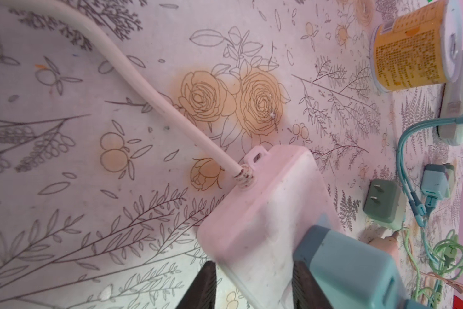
Is the claim 'the orange can at [410, 48] is nearer the camera than the plug at [348, 267]' true? -> no
Should I advise someone starting from the strip at [266, 202] to search to the right in the image for the plug at [348, 267]? -> yes
With pixel x growing to the right, is the x of the orange can at [410, 48] minus the x of the strip at [266, 202] negative or positive? -> positive
Would a line sliding down from the top of the photo reach the plug at [348, 267] before the orange can at [410, 48]? -> no
Would rotating the camera to the right push the plug at [348, 267] further from the centre of view? -> no
With +z pointing forward from the camera, does the orange can at [410, 48] have the lesser z coordinate compared with the plug at [348, 267]? -> no
